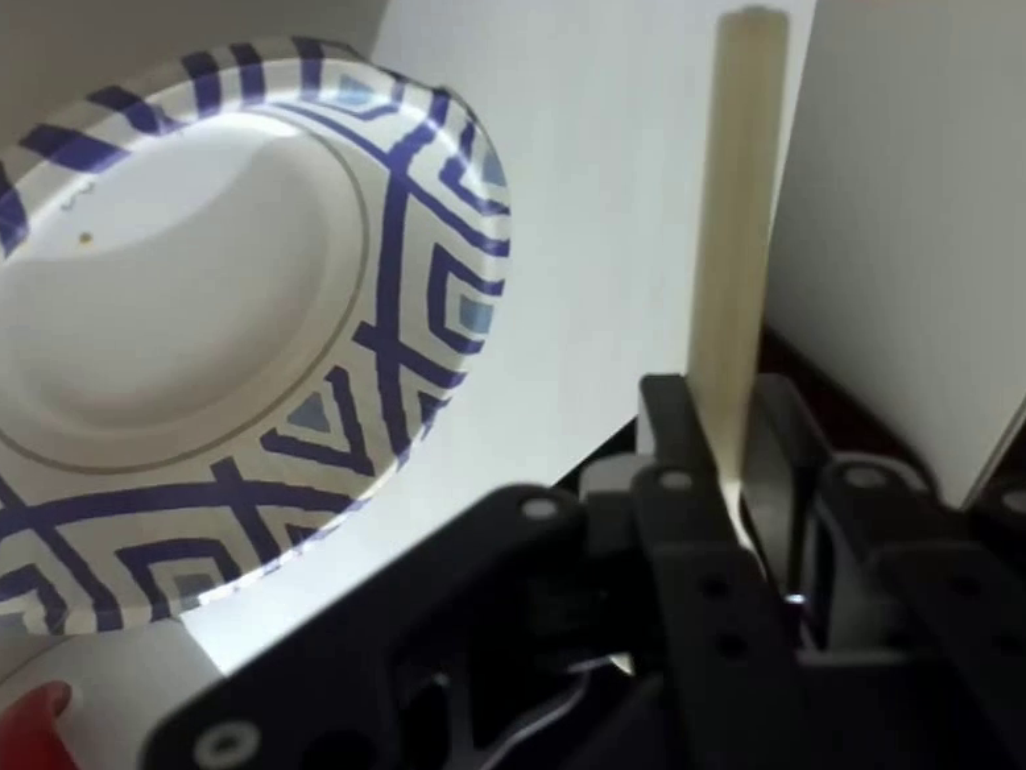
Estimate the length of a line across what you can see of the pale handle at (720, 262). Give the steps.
True size ~ 1.1 cm
Opposite edges: (695, 260), (767, 267)
Size in pixels = sqrt((767 - 695)**2 + (267 - 260)**2) = 72 px
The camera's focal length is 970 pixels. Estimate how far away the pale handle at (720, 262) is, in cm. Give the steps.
Depth = focal length * true size / size in pixels = 970 * 1.1 / 72 = 14.8 cm
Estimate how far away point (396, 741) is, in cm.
8.6
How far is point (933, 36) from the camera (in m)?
0.745
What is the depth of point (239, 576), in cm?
25.5
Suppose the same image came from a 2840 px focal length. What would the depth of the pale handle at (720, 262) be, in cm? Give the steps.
Depth = focal length * true size / size in pixels = 2840 * 1.1 / 72 = 43.4 cm
